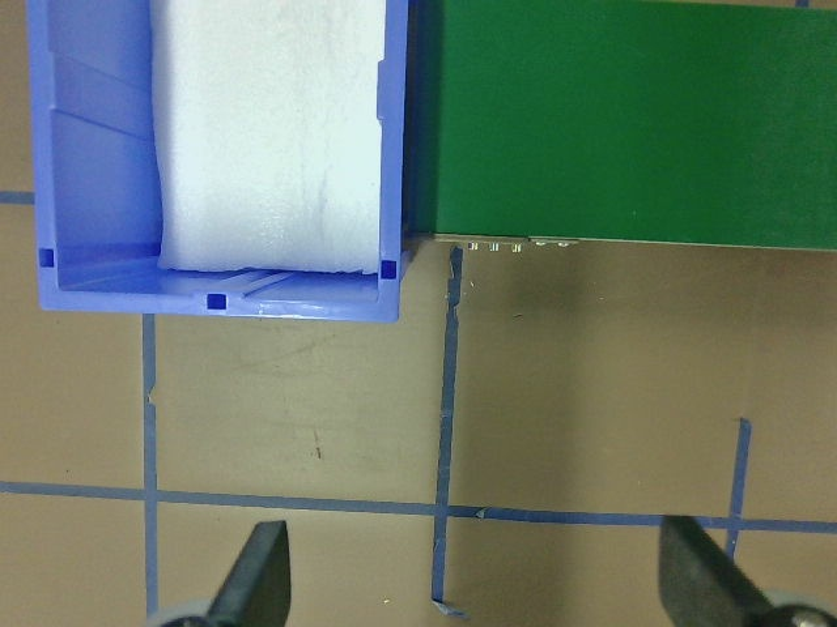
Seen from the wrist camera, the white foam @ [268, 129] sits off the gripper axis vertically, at one hundred fifty-seven millimetres up.
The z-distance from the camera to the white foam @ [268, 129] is four hundred twenty-four millimetres.
